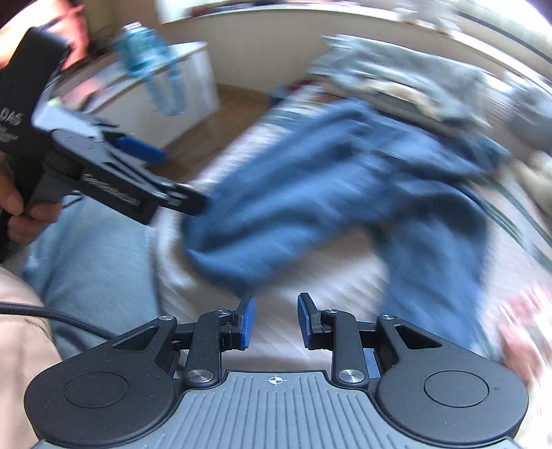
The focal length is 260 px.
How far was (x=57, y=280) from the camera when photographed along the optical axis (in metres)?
0.177

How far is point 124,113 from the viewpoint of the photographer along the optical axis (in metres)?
0.533

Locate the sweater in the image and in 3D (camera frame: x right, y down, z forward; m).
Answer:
(328, 180), at (0.052, -0.060, 0.257)

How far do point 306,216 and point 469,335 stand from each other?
0.183 meters

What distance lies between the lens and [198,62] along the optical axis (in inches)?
24.71

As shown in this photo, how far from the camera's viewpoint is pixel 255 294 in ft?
0.705

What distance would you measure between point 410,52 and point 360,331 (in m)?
0.519

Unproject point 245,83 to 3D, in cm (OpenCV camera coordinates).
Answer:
(-16.8, -79.0, 114.0)

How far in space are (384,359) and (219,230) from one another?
191 mm

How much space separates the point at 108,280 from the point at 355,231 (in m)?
0.239

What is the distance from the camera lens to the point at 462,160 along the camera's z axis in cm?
26.1

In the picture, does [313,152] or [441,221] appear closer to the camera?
[441,221]

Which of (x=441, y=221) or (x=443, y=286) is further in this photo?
(x=441, y=221)

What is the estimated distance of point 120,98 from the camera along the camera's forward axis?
49.9 cm

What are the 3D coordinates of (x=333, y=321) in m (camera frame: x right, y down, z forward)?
(0.021, 0.031, 0.093)

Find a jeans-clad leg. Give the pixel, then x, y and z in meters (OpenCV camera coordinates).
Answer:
(97, 263), at (-0.168, 0.023, 0.196)

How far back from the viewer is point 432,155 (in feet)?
0.834

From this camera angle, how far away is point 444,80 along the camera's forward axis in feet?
1.013
